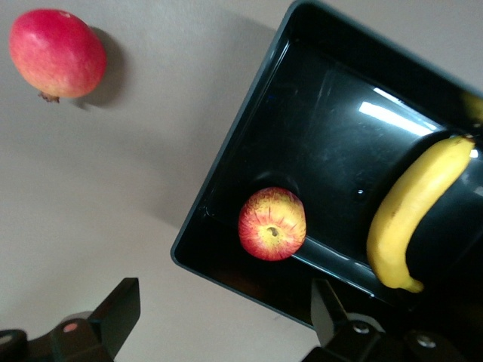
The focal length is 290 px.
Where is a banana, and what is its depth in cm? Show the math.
Location: (411, 226)
Edges: (386, 285), (438, 142)
Size in the image = √((438 − 386)² + (285 − 142)²) = 152 px
True size ≈ 16.9 cm
Distance from the camera = focal length × true size ÷ size in the image = 290 × 16.9 ÷ 152 = 32.2 cm
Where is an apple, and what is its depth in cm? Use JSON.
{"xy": [272, 225], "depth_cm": 28.7}
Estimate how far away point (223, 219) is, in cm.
36.5
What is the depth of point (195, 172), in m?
0.350
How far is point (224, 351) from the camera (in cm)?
43.3
